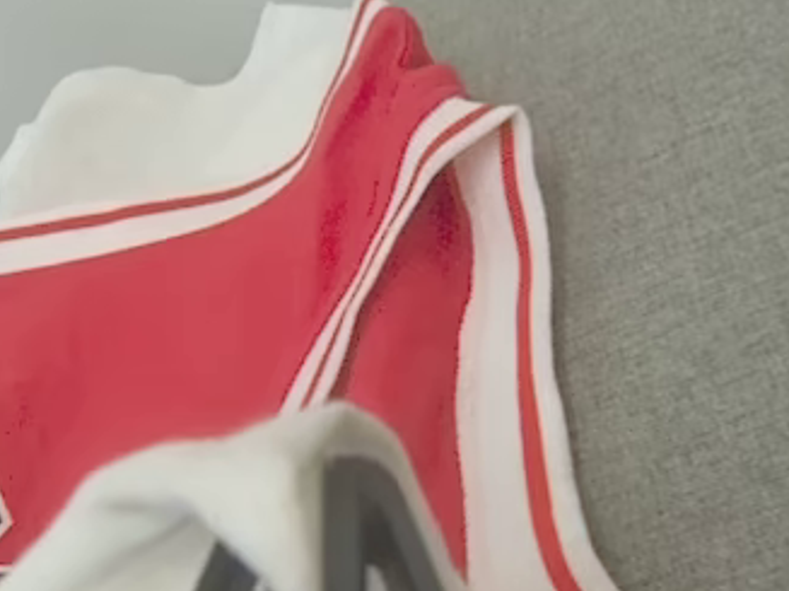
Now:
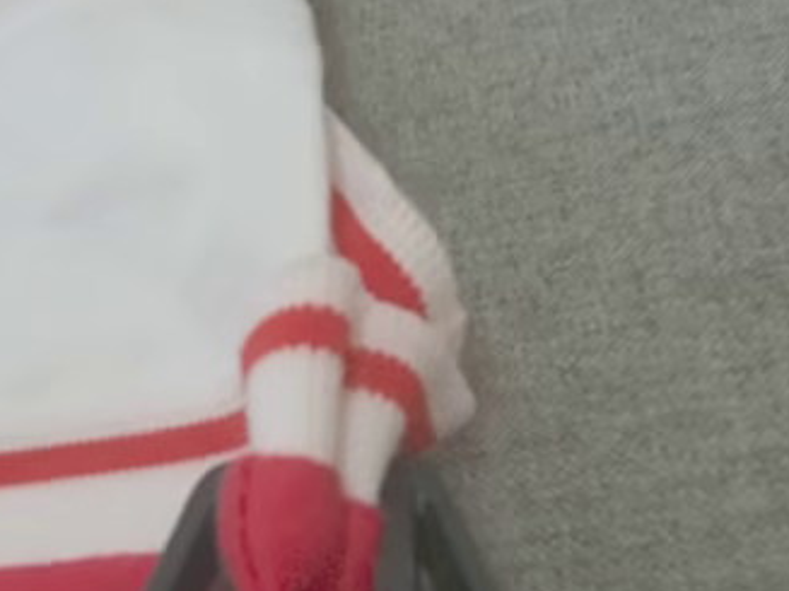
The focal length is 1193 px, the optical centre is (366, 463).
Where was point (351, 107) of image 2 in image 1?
[623, 450]
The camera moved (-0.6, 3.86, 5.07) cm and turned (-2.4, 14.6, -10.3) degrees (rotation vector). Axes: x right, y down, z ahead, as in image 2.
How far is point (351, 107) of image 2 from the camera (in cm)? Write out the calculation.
In image 1: (623, 450)
Lens distortion: small
Corrected for the turn = (623, 450) rotated by (2.4, -14.6, 10.3) degrees = (319, 419)
Shift in y = 419 − 107 = 312 px
Pixels from centre = 419 − 463 = -44 px
Depth = (focal length × move down − pixels from centre × move ahead) ÷ shift = (1193 × 3.86 − (-44) × 5.07) ÷ 312 = (4604.98 − (-223.08)) ÷ 312 = 4828.06 ÷ 312 = 15.5 cm
